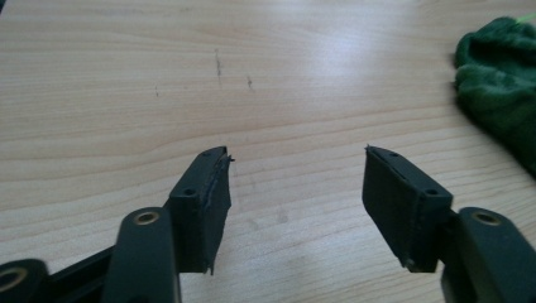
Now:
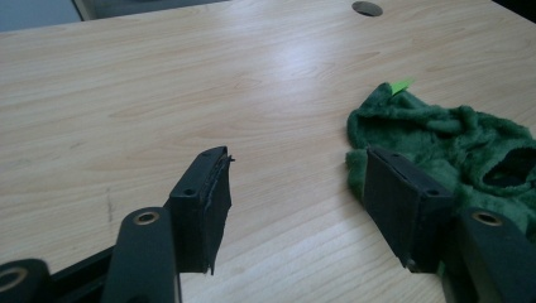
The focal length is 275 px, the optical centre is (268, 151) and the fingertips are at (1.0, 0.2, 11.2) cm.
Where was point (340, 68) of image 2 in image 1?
[447, 5]
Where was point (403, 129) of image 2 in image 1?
[519, 62]
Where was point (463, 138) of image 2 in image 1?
out of view
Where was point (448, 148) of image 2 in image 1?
out of view
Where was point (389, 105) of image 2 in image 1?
[511, 33]
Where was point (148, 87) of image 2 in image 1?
out of view
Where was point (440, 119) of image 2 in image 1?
out of view
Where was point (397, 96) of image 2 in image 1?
[522, 25]
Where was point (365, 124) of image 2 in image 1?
[475, 53]
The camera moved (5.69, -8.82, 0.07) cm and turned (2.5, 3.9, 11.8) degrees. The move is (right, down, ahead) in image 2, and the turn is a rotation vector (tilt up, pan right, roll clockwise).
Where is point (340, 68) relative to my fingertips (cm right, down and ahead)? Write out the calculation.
Match in image 1: (447, 5)
Lens distortion: small
Corrected for the turn = (447, 5) rotated by (-2.5, -3.9, -11.8) degrees = (388, -4)
Shift in y = -4 - 68 = -72 px
Pixels from centre = -4 - 151 = -155 px
Depth = (focal length * move down - pixels from centre * move ahead) / shift = (275 * (-8.82) - (-155) * 0.07) / (-72) = (-2425.5 - (-10.85)) / (-72) = -2414.65 / (-72) = 33.5 cm
Right of the camera = (x - centre x) * depth / focal length = (340 - 268) * 33.5 / 275 = 8.8 cm
Down from the camera = (y - centre y) * depth / focal length = (68 - 151) * 33.5 / 275 = -10.1 cm
Offset = (right, down, depth) - fingertips = (8.8, -10.1, 33.5) - (1.0, 0.2, 11.2) = (7.8, -10.3, 22.3) cm
Would the fingertips close on that exact spot? no
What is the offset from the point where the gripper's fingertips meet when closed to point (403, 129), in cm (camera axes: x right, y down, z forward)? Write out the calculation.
Match in image 1: (519, 62)
Lens distortion: small
Corrected for the turn = (519, 62) rotated by (-2.5, -3.9, -11.8) degrees = (463, 35)
Shift in y = 35 - 129 = -94 px
Pixels from centre = 35 - 151 = -116 px
Depth = (focal length * move down - pixels from centre * move ahead) / shift = (275 * (-8.82) - (-116) * 0.07) / (-94) = (-2425.5 - (-8.12)) / (-94) = -2417.38 / (-94) = 25.7 cm
Right of the camera = (x - centre x) * depth / focal length = (403 - 268) * 25.7 / 275 = 12.6 cm
Down from the camera = (y - centre y) * depth / focal length = (129 - 151) * 25.7 / 275 = -2.1 cm
Offset = (right, down, depth) - fingertips = (12.6, -2.1, 25.7) - (1.0, 0.2, 11.2) = (11.6, -2.3, 14.5) cm
Would the fingertips close on that exact spot? no
